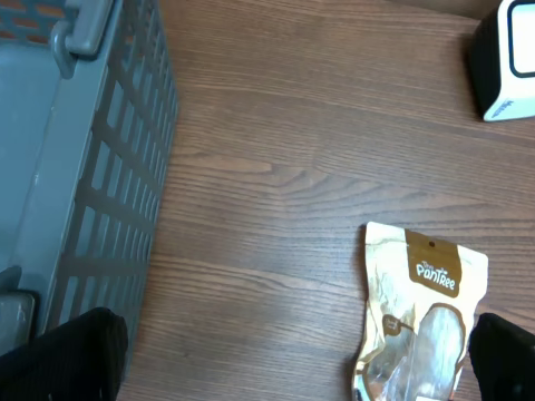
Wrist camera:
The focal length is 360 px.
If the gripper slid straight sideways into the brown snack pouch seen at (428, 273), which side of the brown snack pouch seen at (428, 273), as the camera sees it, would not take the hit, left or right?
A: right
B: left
A
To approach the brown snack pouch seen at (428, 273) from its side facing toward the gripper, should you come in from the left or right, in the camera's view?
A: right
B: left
B
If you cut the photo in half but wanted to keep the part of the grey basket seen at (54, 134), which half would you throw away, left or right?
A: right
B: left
A
